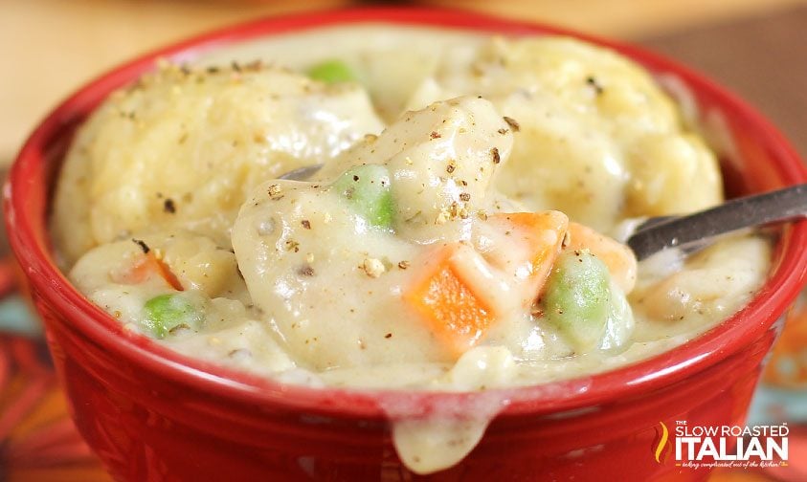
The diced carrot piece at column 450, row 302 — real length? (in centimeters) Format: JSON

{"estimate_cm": 1.1}

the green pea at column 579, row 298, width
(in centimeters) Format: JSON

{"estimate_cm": 0.7}

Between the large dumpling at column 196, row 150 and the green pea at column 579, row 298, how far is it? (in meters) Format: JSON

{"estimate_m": 0.054}

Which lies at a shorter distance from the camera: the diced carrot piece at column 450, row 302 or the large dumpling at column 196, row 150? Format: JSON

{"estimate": "diced carrot piece"}

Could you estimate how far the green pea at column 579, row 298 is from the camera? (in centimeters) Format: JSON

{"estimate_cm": 16.4}

